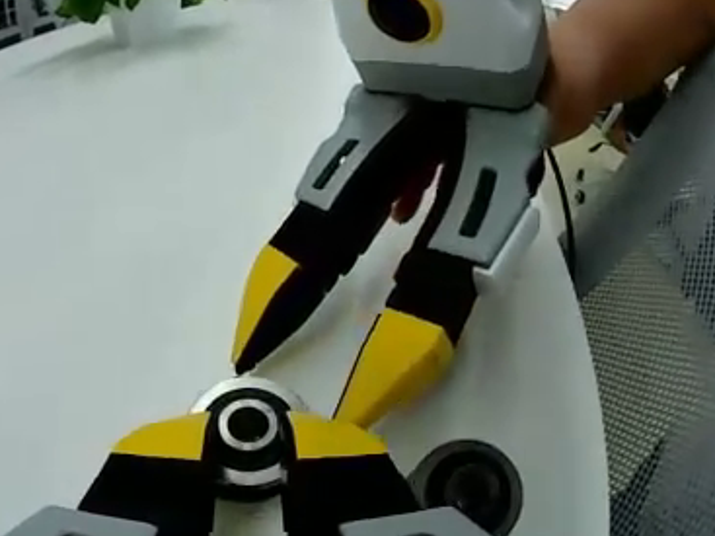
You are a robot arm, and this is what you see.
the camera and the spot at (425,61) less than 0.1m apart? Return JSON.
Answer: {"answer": false}
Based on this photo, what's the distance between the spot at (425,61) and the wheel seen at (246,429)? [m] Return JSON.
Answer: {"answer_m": 0.141}
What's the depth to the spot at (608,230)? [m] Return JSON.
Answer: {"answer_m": 0.244}
